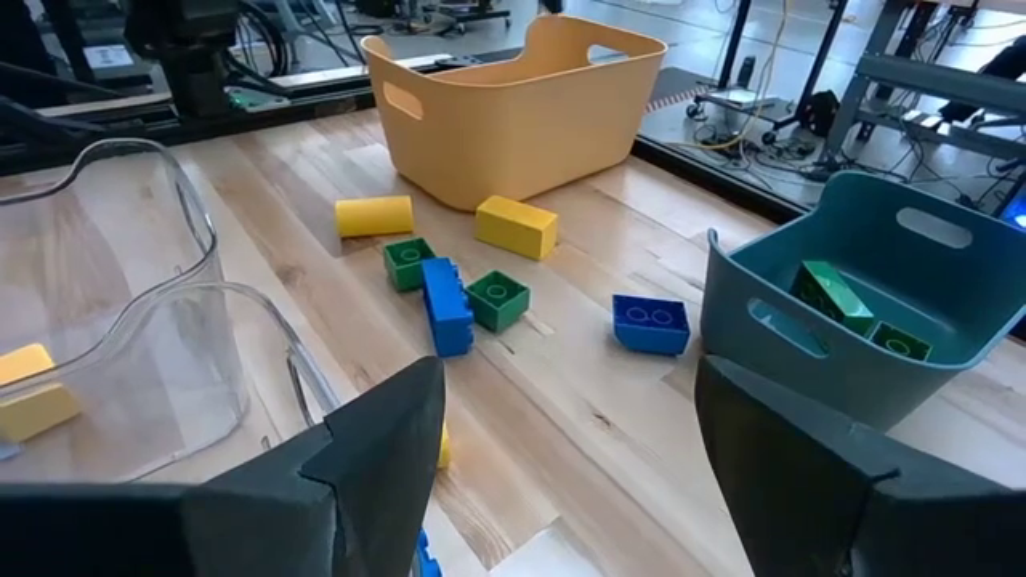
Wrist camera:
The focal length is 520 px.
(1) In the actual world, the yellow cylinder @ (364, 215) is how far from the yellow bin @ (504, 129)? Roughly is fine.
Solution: ~13 cm
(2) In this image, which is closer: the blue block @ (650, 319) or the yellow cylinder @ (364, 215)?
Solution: Should be the blue block.
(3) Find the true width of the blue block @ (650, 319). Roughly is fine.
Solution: I'd put it at 5 cm.
